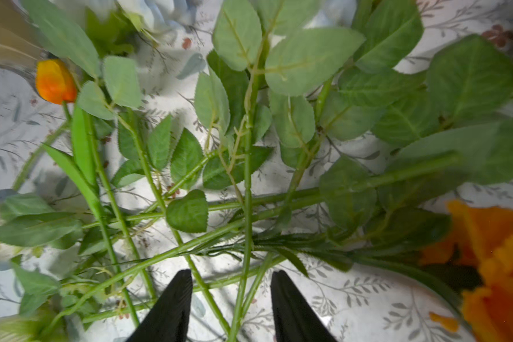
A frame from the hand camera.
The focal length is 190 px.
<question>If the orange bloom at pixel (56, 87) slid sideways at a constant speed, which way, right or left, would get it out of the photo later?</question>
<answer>Right.</answer>
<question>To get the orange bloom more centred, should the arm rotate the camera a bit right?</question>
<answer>No.</answer>
